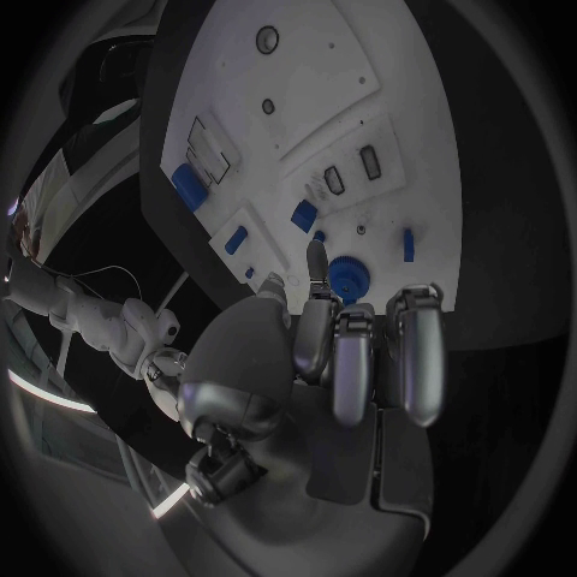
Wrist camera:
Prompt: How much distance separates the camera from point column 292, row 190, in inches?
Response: The depth is 6.7 in.

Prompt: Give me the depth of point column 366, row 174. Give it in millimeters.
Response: The depth is 124 mm.

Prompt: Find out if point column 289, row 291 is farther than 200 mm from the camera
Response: Yes

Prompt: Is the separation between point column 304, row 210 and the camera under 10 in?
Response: Yes

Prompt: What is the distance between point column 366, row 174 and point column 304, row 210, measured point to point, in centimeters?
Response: Straight line: 6.7 cm.

